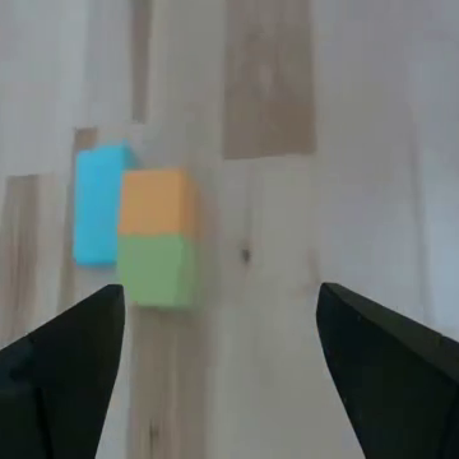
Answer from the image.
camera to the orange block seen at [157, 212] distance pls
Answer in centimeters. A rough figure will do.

18 centimeters

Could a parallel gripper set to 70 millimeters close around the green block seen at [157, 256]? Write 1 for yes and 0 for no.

1

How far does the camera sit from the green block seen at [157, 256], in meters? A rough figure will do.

0.18 meters

